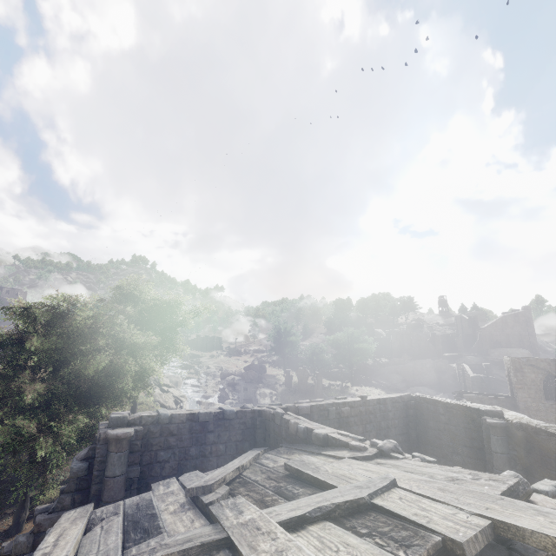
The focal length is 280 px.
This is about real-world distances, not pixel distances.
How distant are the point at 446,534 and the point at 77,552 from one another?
6.03 m

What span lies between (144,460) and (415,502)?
8.98 meters

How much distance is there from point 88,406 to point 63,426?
468 centimetres

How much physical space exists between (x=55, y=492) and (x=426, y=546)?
19102 mm

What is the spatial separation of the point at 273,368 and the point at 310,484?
7694cm

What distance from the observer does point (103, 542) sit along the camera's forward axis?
16.5 ft

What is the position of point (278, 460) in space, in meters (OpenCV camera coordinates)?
(0.01, 5.32, 8.09)

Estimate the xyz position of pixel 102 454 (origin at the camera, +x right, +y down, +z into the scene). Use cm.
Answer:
(-552, 558, 877)

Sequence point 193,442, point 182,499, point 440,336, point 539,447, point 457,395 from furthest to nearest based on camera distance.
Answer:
1. point 440,336
2. point 457,395
3. point 539,447
4. point 193,442
5. point 182,499

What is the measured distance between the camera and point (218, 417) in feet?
36.1

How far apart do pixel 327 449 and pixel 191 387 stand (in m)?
63.9

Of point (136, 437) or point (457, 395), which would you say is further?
point (457, 395)

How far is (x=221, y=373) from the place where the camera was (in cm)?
6519

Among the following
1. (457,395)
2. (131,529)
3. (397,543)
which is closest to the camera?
(397,543)

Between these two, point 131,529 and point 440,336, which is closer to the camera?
point 131,529

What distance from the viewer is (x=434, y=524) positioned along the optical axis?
3.64 metres

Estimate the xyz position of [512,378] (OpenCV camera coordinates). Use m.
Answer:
(25.99, 11.10, 30.75)

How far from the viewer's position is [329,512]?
14.3ft

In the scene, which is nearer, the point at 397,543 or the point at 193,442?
the point at 397,543

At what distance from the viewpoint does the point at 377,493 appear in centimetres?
459

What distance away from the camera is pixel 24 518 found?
1231 centimetres

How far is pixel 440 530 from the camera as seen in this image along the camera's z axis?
351 cm

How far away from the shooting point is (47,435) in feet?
30.6
